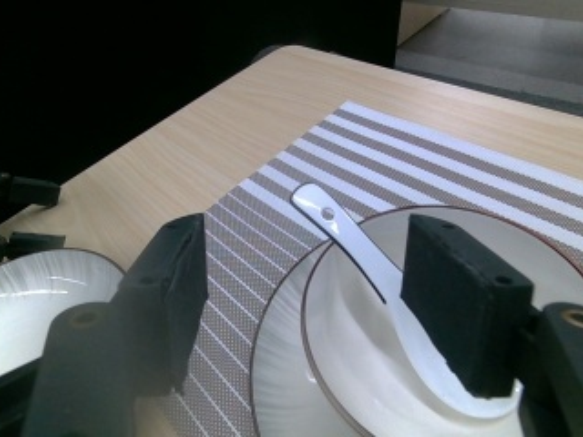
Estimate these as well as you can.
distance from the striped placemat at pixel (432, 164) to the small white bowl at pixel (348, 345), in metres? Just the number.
0.180
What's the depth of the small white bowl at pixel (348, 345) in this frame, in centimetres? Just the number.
20.5
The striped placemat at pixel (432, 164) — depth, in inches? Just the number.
12.7
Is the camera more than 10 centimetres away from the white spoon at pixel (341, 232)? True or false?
true
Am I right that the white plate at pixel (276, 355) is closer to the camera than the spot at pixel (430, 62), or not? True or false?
true
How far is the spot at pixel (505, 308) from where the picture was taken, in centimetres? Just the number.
7.1
